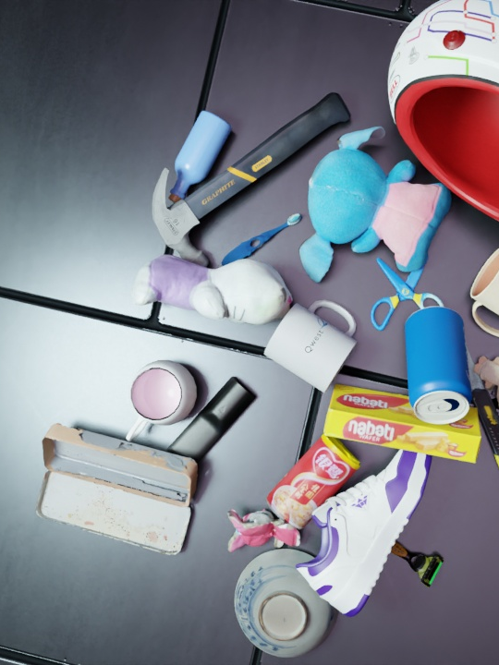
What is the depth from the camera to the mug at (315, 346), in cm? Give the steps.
Edges: (337, 303), (292, 373)
True span across the line of sight: about 11.3 cm
Span in the image = sqrt((337 - 292)^2 + (373 - 303)^2) = 83 px
Focal length: about 850 px
Distance from the camera = focal length * true span / span in the image = 850 * 11.3 / 83 = 115.7 cm
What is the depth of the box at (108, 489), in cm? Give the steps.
Edges: (43, 450), (195, 492)
True span across the line of sight: about 21.9 cm
Span in the image = sqrt((195 - 43)^2 + (492 - 450)^2) = 158 px
Distance from the camera = focal length * true span / span in the image = 850 * 21.9 / 158 = 117.8 cm
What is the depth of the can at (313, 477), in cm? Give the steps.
Edges: (345, 446), (278, 519)
True span across the line of sight: about 13.4 cm
Span in the image = sqrt((345 - 278)^2 + (519 - 446)^2) = 99 px
Distance from the camera = focal length * true span / span in the image = 850 * 13.4 / 99 = 115.1 cm
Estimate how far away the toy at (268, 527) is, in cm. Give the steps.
Edges: (228, 541), (300, 540)
True span across the line of sight: about 9.9 cm
Span in the image = sqrt((300 - 228)^2 + (541 - 540)^2) = 72 px
Distance from the camera = focal length * true span / span in the image = 850 * 9.9 / 72 = 116.9 cm
